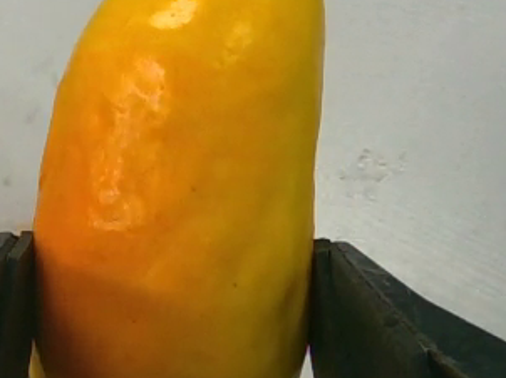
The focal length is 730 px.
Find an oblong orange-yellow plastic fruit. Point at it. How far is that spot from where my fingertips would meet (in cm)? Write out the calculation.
Where the fingertips would meet: pixel (171, 250), depth: about 14.9 cm
Oblong orange-yellow plastic fruit: pixel (185, 213), depth: about 12.0 cm
Forward = object depth - fingertip depth = 12.0 - 14.9 = -2.9 cm
Right of the fingertips: about 0.3 cm
Down from the fingertips: about -1.0 cm
Straight-line distance = sqrt(forward^2 + right^2 + down^2) = sqrt((-2.9)^2 + 0.3^2 + (-1.0)^2) = 3.1 cm
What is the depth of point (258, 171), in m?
0.12
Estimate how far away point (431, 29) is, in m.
0.41
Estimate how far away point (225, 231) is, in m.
0.12
